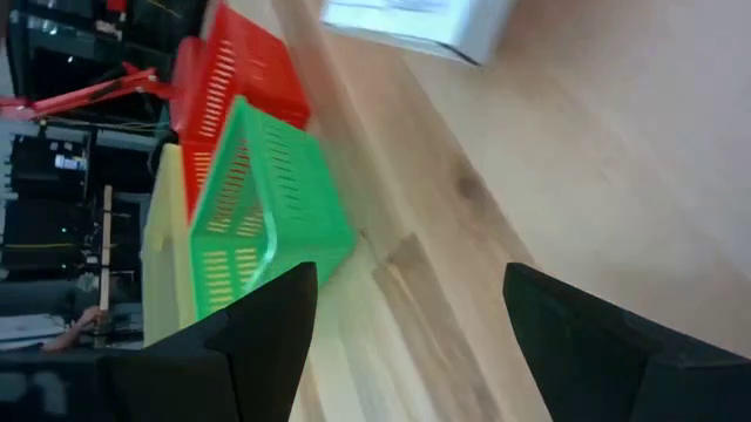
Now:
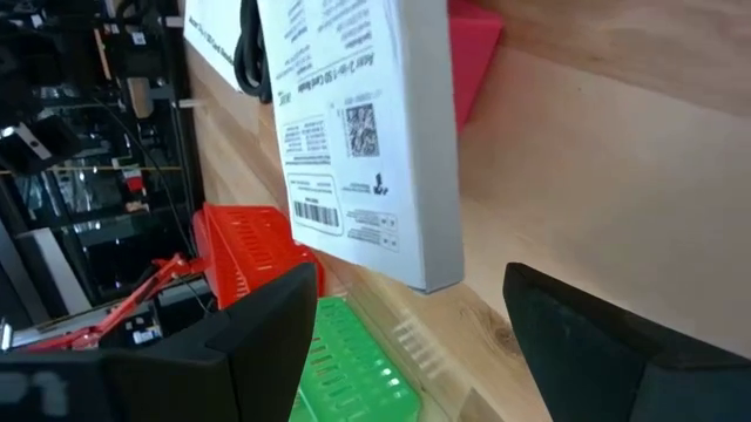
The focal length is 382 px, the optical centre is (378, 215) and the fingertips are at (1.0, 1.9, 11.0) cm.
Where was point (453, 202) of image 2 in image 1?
out of view
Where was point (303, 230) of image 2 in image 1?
[339, 9]
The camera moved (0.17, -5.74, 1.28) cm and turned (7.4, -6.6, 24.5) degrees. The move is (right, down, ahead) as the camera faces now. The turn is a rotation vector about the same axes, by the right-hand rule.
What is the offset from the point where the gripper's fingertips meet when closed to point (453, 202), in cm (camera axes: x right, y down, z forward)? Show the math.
Same point in image 1: out of view, so can't triangulate
Depth by eye ≈ 9.2 cm
Right of the camera = (x − centre x) × depth / focal length = (453 − 378) × 9.2 / 382 = 1.8 cm
Down from the camera = (y − centre y) × depth / focal length = (202 − 215) × 9.2 / 382 = -0.3 cm
From the fingertips = (right, down, depth) − fingertips = (1.8, -0.3, 9.2) − (1.0, 1.9, 11.0) = (0.8, -2.2, -1.8) cm
Between the fingers? no
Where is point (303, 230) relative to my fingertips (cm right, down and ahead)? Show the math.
Same point in image 1: (339, 9)
Lens distortion: small
Without the rotation = (339, 9) rotated by (-7.4, 6.6, -24.5) degrees = (317, 93)
Shift in y = 93 − 230 = -137 px
Pixels from centre = 93 − 215 = -122 px
Depth = (focal length × move down − pixels from centre × move ahead) / shift = (382 × (-5.74) − (-122) × 1.28) / (-137) = (-2192.68 − (-156.16)) / (-137) = -2036.52 / (-137) = 14.9 cm
Right of the camera = (x − centre x) × depth / focal length = (303 − 378) × 14.9 / 382 = -2.9 cm
Down from the camera = (y − centre y) × depth / focal length = (230 − 215) × 14.9 / 382 = 0.6 cm
From the fingertips = (right, down, depth) − fingertips = (-2.9, 0.6, 14.9) − (1.0, 1.9, 11.0) = (-3.9, -1.3, 3.9) cm
Between the fingers? no
